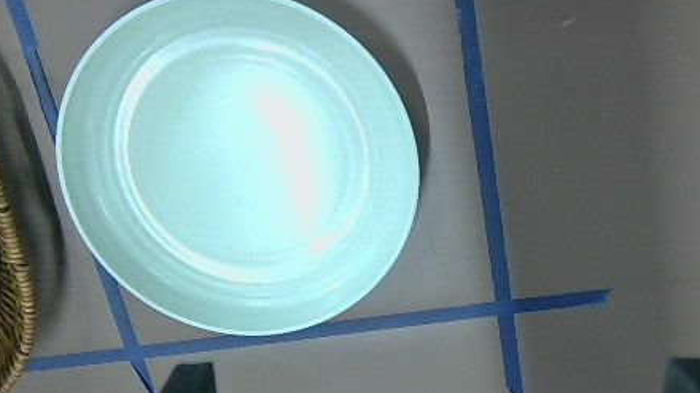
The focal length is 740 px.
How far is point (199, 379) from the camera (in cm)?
13.4
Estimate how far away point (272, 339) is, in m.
0.467
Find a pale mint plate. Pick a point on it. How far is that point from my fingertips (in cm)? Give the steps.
Where the fingertips would meet: pixel (437, 377), depth ≈ 15.9 cm
Pale mint plate: pixel (239, 155), depth ≈ 41.5 cm
Forward = object depth - fingertip depth = 41.5 - 15.9 = 25.6 cm
Right of the fingertips ≈ -9.2 cm
Down from the fingertips ≈ -6.2 cm
Total distance = √(forward² + right² + down²) = √(25.6² + (-9.2)² + (-6.2)²) = 27.9 cm
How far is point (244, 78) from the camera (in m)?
0.398
